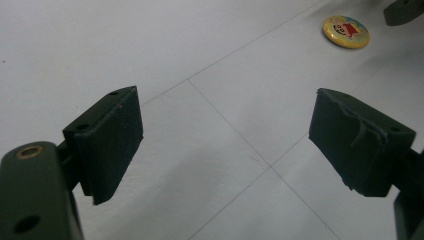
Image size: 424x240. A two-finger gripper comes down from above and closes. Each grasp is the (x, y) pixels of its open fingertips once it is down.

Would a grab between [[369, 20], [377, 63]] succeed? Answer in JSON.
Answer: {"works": false, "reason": "slips"}

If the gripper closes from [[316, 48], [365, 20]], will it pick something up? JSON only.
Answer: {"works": true}

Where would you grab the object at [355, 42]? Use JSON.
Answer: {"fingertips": [[312, 20], [378, 50]]}

